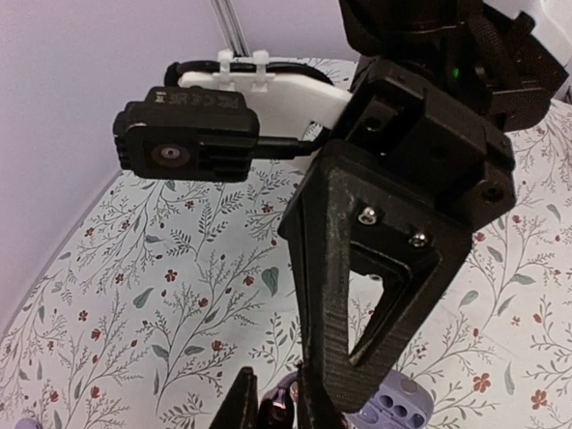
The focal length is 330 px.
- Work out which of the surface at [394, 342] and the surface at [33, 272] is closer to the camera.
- the surface at [394, 342]
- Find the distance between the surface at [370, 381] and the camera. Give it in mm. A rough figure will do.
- 92 mm
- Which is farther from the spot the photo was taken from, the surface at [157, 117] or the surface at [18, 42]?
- the surface at [18, 42]
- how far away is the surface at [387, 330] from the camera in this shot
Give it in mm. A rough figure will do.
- 100 mm
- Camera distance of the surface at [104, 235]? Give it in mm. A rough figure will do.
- 440 mm
